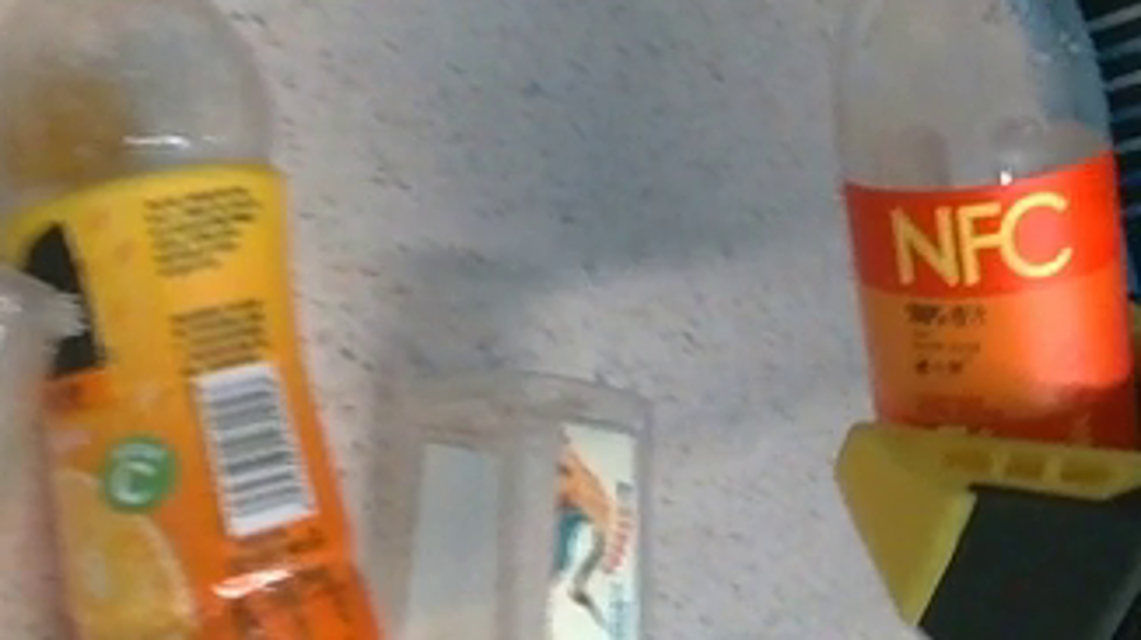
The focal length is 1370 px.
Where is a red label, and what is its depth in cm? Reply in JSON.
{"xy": [995, 299], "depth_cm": 27.6}
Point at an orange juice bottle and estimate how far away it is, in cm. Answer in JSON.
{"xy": [215, 599], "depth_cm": 26.8}
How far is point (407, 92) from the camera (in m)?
0.414
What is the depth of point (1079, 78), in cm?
27.9
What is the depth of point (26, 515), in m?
0.298
